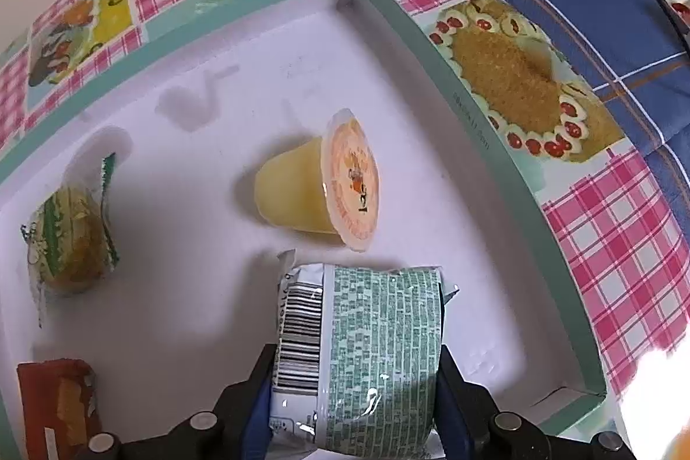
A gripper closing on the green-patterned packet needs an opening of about 5 cm.
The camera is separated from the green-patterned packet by 10 cm.
